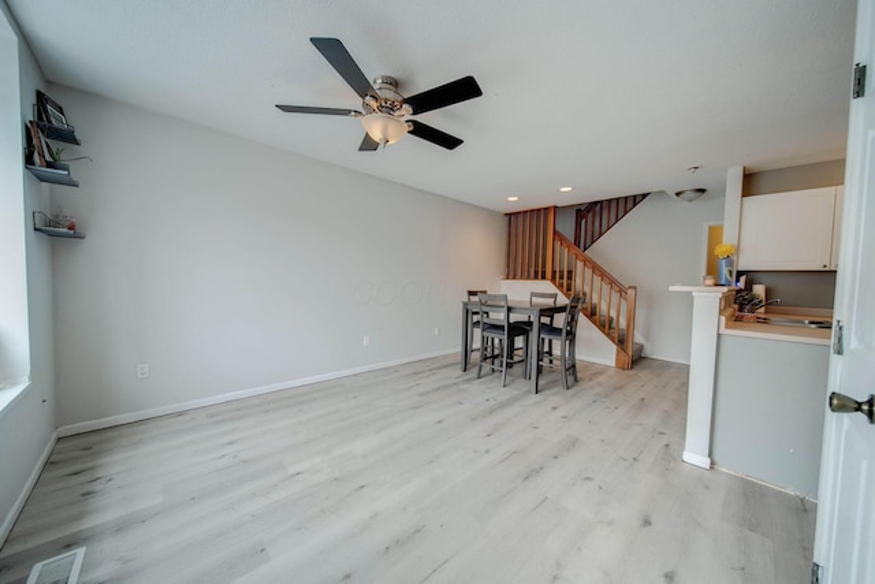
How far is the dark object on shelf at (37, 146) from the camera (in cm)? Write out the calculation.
Edge pixels: (32, 120), (32, 165)
Real size ≈ 25.0 cm
Size in the image = 165 - 120 = 45 px
Focal length ≈ 320 px
Distance from the camera = focal length × real size / size in the image = 320 × 25.0 / 45 = 177.8 cm
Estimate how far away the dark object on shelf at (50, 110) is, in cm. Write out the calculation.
Edge pixels: (35, 99), (69, 125)
Real size ≈ 25.4 cm
Size in the image = √((69 - 35)² + (125 - 99)²) = 43 px
Distance from the camera = focal length × real size / size in the image = 320 × 25.4 / 43 = 189.0 cm
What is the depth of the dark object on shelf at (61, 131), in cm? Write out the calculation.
Edge pixels: (36, 122), (80, 144)
Real size ≈ 31.1 cm
Size in the image = √((80 - 36)² + (144 - 122)²) = 49 px
Distance from the camera = focal length × real size / size in the image = 320 × 31.1 / 49 = 203.1 cm
